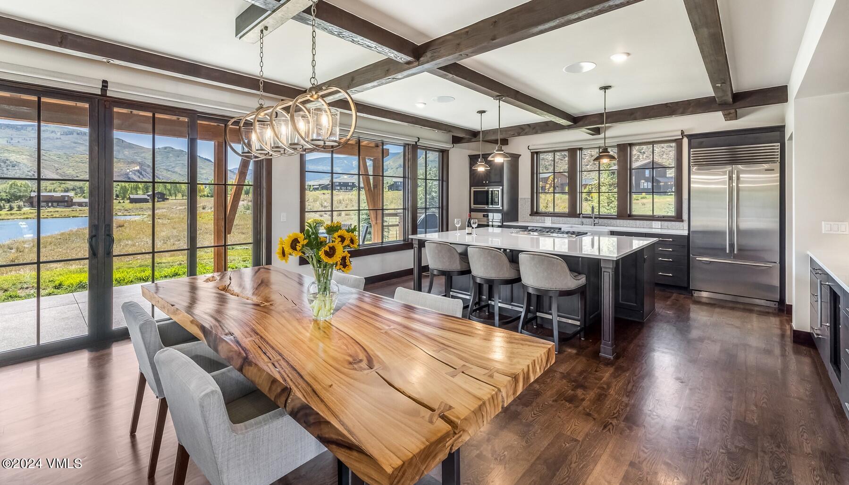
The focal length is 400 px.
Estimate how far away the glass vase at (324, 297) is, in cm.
182.6
